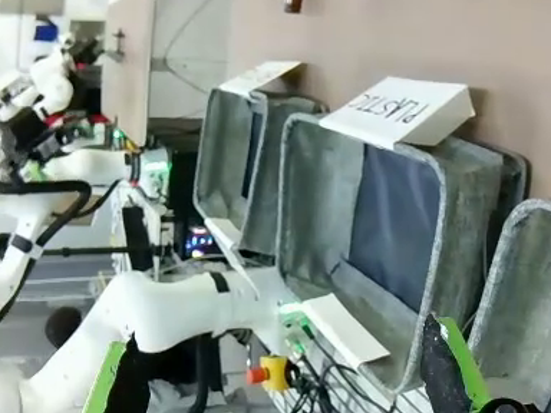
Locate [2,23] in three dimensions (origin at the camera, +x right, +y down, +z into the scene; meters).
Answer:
(-2.687, -1.829, 4.478)

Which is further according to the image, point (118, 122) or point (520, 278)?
point (118, 122)

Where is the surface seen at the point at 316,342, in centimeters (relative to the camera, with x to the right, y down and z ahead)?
(7.8, 25.5, 96.3)

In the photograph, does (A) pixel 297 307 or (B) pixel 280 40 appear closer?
(B) pixel 280 40

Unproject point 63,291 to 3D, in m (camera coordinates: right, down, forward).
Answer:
(-2.158, 0.867, 5.005)

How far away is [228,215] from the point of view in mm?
901

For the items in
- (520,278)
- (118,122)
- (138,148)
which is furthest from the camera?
(118,122)

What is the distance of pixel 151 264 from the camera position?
199.6 cm

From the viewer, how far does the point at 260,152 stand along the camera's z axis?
26.67 inches

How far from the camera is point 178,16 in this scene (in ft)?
7.233

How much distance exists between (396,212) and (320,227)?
123 mm

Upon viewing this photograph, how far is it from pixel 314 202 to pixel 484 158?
27.4 cm

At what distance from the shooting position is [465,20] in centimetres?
46.8

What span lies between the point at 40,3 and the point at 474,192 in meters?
5.313

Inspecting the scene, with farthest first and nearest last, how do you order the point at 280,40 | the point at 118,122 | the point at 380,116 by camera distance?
1. the point at 118,122
2. the point at 280,40
3. the point at 380,116

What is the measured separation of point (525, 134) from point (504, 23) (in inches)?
4.09

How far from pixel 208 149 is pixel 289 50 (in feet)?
0.794

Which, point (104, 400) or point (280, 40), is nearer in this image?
point (104, 400)

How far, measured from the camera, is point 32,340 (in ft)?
13.434

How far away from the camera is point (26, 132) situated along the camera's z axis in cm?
72.1

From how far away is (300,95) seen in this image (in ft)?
2.554

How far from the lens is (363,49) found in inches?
24.71

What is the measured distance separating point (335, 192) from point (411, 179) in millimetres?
128
